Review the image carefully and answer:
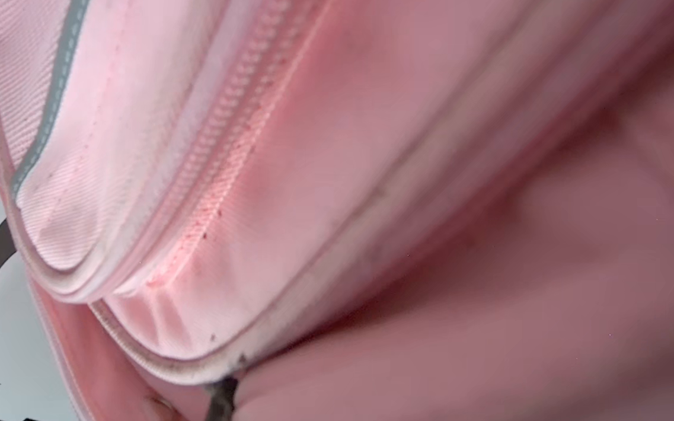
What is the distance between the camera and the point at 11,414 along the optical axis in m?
0.558

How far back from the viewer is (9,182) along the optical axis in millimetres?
118

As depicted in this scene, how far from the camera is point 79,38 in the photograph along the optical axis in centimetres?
8.1

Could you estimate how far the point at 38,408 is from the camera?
585mm

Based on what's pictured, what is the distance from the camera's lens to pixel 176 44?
6.6cm

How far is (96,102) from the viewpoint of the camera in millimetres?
87

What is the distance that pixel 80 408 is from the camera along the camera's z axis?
0.105m

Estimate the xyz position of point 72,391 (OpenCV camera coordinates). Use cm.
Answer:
(-7.6, 4.9, 10.6)

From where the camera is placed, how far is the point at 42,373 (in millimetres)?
584

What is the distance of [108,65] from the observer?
0.263ft
